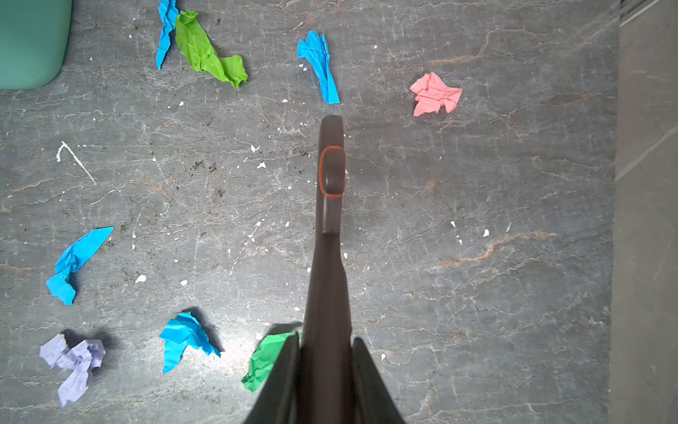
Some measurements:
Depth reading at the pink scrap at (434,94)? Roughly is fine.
Approx. 325 millimetres
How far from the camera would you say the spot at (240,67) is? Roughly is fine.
Approx. 313 millimetres
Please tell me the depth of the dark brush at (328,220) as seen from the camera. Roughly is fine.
Approx. 149 millimetres
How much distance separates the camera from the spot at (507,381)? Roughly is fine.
Approx. 302 millimetres
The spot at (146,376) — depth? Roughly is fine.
Approx. 283 millimetres
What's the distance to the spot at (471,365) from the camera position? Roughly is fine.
Approx. 302 millimetres
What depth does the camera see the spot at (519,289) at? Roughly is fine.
Approx. 315 millimetres
